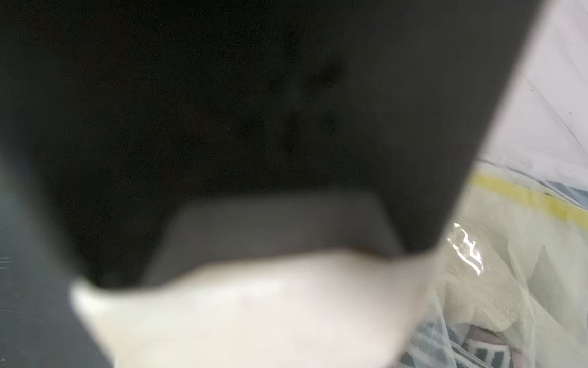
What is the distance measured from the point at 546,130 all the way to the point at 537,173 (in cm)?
5.9

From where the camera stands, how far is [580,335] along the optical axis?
0.35m

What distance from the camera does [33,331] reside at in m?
0.38

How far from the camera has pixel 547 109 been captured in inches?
17.53

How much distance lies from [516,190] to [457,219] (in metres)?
0.08

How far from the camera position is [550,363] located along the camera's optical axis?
1.126ft

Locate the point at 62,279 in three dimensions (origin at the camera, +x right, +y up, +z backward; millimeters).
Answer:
(-263, -104, -403)

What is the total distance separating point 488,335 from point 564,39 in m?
0.40

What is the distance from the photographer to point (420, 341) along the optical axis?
0.35 meters

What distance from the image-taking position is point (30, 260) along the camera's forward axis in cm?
41.2

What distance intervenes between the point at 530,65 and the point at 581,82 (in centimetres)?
6.9

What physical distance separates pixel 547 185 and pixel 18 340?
635 millimetres

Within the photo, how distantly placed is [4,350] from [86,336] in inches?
3.38

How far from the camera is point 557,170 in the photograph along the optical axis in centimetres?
41.7

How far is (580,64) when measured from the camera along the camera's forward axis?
46.4 cm

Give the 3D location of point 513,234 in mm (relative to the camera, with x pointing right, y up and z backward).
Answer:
(263, -56, -393)

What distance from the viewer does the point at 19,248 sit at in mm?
418

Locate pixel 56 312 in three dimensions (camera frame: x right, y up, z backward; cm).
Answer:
(-26.4, -13.5, -39.0)
